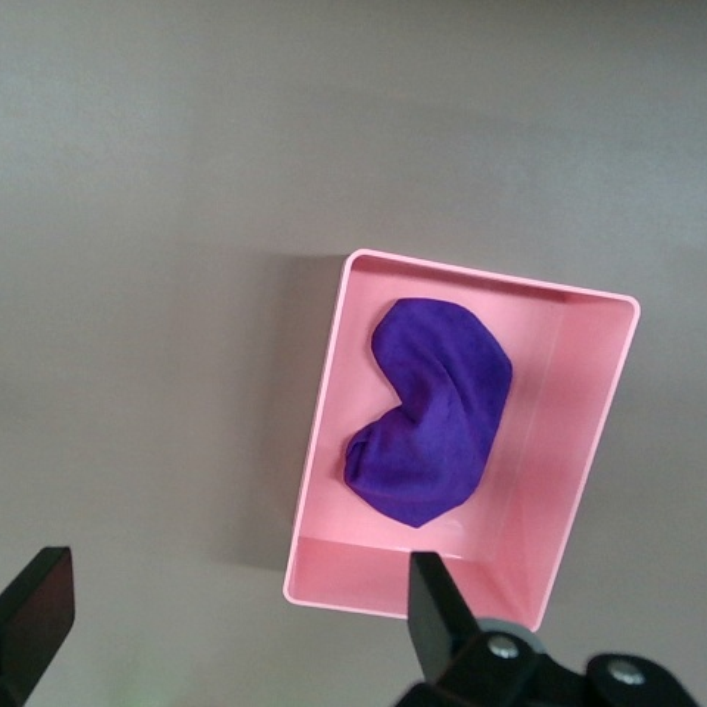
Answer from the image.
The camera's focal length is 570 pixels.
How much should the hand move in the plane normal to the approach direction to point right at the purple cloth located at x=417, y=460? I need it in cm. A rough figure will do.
To line the gripper up with the purple cloth located at x=417, y=460 in its own frame, it should move 14 cm to the right and 9 cm down.
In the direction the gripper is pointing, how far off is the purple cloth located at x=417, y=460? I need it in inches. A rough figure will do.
Measured along the approach axis, the fingertips are short of the purple cloth located at x=417, y=460 by 15 in.
